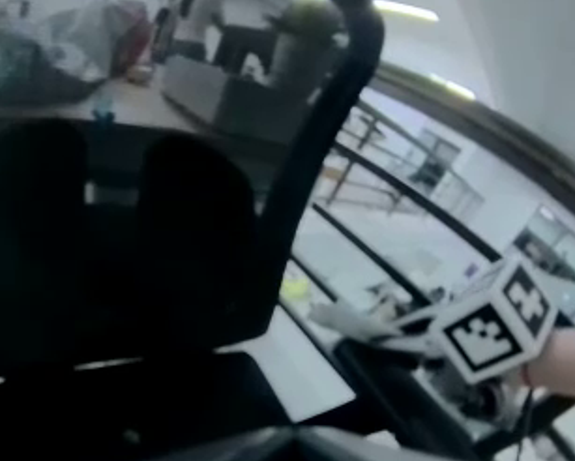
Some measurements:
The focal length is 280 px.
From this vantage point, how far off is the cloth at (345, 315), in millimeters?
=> 348 mm
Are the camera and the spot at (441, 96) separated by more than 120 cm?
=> no
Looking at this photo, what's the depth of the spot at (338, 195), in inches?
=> 99.9 in
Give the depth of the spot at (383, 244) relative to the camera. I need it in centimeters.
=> 315.8 cm
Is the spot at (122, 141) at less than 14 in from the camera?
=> yes
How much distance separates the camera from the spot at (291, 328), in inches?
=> 32.3 in
